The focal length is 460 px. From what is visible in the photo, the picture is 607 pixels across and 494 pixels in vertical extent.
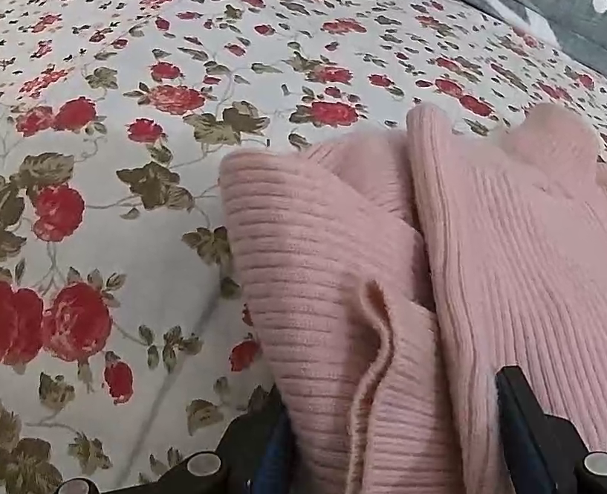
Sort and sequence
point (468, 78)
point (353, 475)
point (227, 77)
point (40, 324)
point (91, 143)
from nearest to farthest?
point (353, 475), point (40, 324), point (91, 143), point (227, 77), point (468, 78)

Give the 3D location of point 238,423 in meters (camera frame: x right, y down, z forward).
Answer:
(-0.015, 0.037, 0.092)

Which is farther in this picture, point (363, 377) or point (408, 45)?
point (408, 45)

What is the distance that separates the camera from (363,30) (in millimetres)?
276

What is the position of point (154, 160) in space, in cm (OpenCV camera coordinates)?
(-5.3, -3.0, 15.3)

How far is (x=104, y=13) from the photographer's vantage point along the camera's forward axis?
19.7 centimetres

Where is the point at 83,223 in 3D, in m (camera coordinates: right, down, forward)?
(-0.068, -0.007, 0.129)

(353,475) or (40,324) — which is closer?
(353,475)

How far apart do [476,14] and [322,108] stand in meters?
0.276

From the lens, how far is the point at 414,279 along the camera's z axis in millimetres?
115

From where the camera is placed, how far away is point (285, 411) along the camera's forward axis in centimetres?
9.6

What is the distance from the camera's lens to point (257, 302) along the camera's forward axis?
102mm

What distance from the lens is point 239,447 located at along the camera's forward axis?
84mm

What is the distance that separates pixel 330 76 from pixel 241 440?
0.624ft

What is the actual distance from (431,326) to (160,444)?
0.073 meters

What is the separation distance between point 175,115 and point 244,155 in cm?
7.2

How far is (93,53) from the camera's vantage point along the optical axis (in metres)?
0.176

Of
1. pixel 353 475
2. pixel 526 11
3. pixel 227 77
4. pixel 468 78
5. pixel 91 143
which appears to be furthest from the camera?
pixel 526 11

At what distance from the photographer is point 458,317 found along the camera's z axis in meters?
0.105

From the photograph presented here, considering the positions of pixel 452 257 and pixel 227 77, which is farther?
pixel 227 77

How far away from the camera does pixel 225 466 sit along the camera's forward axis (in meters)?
0.077

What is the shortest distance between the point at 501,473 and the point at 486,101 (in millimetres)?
243

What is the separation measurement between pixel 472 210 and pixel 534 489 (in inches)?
3.46
